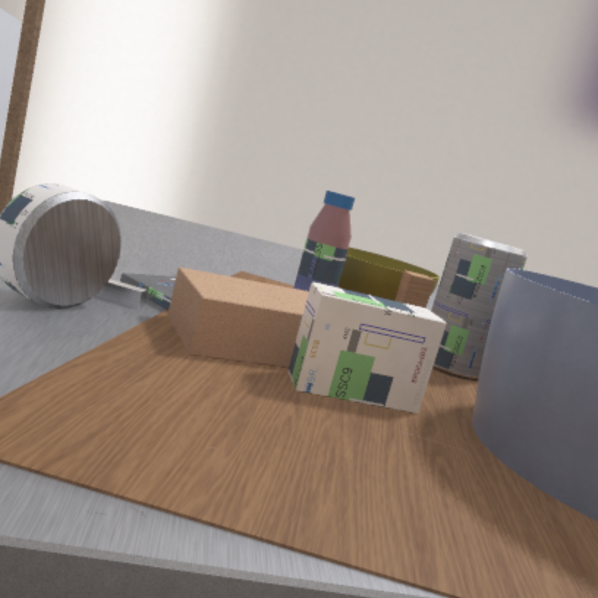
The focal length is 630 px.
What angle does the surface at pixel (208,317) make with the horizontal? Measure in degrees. about 90 deg
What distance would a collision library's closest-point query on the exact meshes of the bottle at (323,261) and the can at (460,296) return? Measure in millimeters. about 105 millimeters
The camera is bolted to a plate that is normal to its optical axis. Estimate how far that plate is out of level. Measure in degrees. about 79 deg
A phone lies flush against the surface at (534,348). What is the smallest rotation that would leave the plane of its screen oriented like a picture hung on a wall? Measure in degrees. about 4 deg
